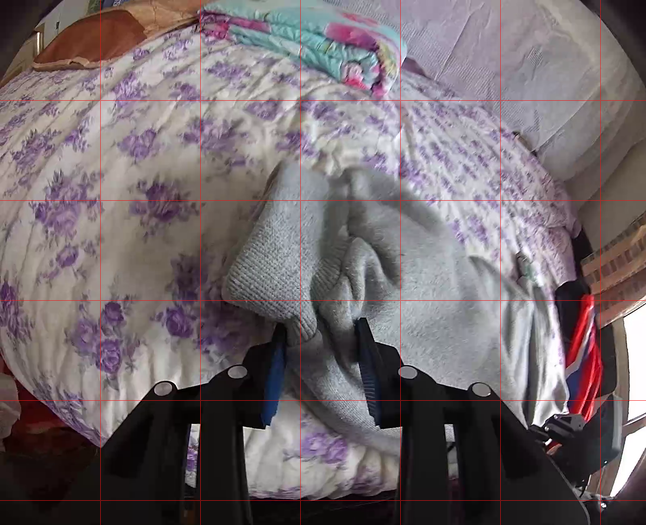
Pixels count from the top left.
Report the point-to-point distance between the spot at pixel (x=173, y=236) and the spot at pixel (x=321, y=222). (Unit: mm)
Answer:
approximately 103 millimeters
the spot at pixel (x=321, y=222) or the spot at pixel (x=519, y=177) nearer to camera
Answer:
the spot at pixel (x=321, y=222)
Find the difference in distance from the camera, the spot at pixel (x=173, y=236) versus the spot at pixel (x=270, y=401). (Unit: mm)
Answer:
approximately 77 millimeters
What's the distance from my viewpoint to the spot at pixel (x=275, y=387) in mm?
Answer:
approximately 80 millimeters
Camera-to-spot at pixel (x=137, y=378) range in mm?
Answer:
approximately 101 millimeters
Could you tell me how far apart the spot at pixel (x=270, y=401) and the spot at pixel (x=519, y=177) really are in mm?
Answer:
approximately 930 millimeters
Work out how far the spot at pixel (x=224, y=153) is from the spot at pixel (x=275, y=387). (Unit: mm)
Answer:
approximately 202 millimeters
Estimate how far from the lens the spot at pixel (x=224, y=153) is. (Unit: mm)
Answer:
approximately 200 millimeters
